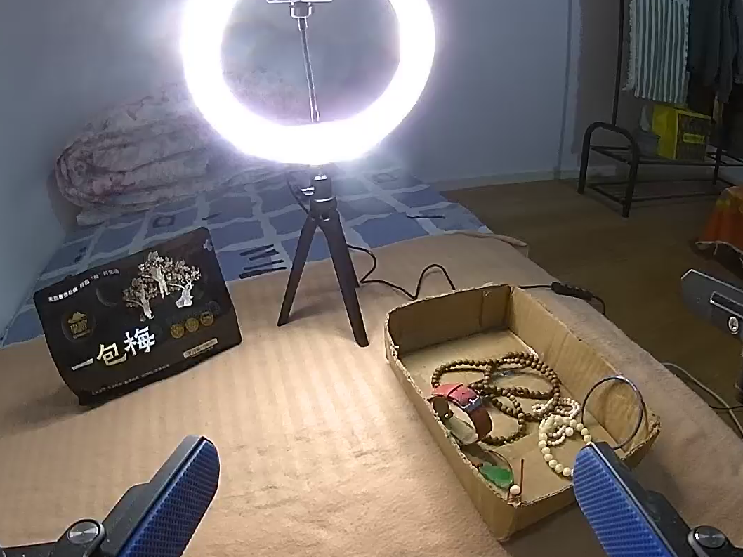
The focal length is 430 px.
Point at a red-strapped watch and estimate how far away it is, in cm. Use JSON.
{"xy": [458, 395], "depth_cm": 36.6}
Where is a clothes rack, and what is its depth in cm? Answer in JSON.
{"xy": [614, 153], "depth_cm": 173.9}
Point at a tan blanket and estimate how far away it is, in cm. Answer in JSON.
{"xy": [338, 540], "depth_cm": 31.6}
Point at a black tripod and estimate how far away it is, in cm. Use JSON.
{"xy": [321, 213], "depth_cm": 49.4}
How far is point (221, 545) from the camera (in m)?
0.307
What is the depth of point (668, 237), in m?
1.556
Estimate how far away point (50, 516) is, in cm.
30.1
